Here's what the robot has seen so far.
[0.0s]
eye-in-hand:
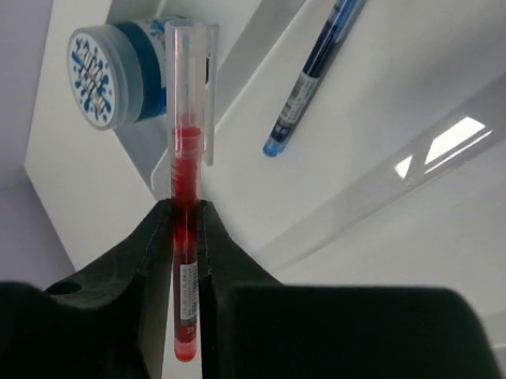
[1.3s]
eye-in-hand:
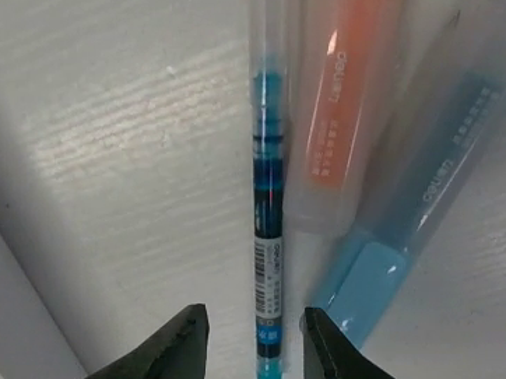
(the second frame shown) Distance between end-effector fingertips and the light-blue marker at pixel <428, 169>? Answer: My estimate: 70 millimetres.
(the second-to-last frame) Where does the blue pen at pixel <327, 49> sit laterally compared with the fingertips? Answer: My estimate is 64 millimetres right.
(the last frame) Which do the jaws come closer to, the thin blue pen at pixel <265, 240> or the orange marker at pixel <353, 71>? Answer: The answer is the thin blue pen.
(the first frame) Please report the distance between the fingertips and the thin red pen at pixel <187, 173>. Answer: The fingertips are 22 millimetres from the thin red pen at pixel <187, 173>.
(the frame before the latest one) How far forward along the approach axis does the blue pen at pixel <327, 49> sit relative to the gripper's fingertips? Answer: About 86 millimetres.
